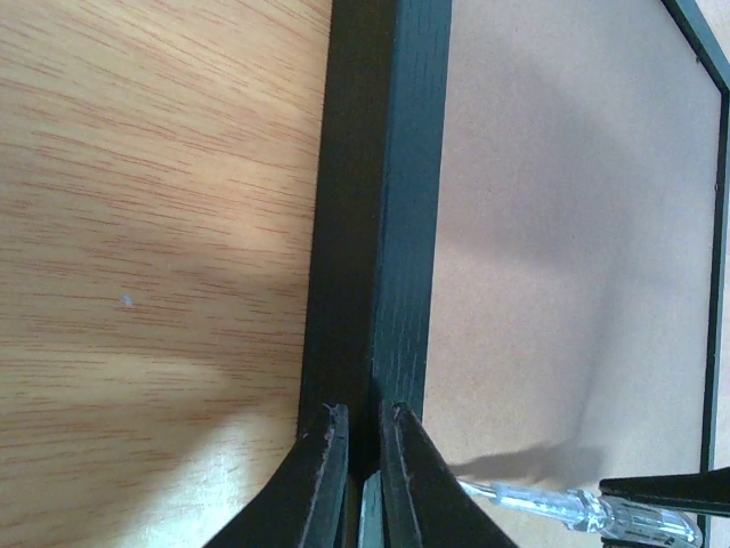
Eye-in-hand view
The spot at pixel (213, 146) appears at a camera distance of 4in.
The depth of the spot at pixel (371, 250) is 4in.
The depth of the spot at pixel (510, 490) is 6in.
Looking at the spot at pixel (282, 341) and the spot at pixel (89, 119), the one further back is the spot at pixel (282, 341).
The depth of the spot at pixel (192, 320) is 4in.
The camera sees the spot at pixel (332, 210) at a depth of 4in.
